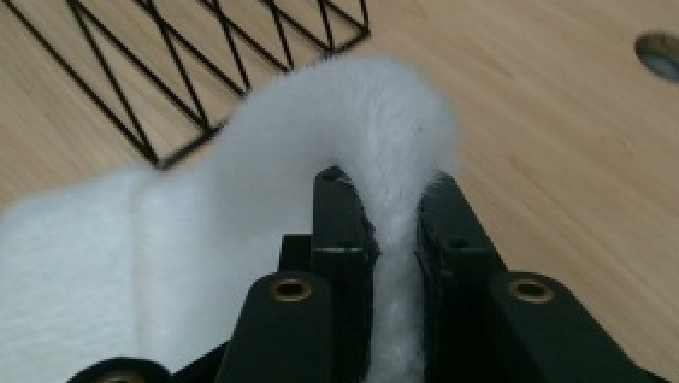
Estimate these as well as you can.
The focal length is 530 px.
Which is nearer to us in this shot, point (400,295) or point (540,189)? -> point (400,295)
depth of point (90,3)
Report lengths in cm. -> 32.7 cm
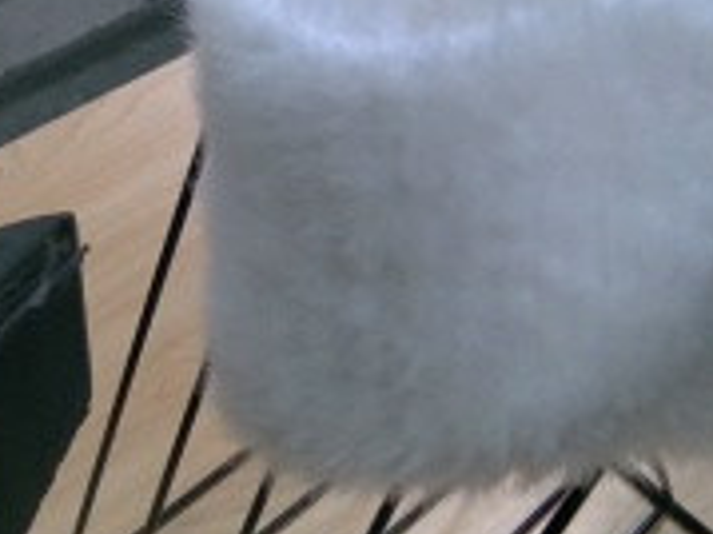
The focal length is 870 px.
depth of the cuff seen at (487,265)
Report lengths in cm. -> 9.5 cm
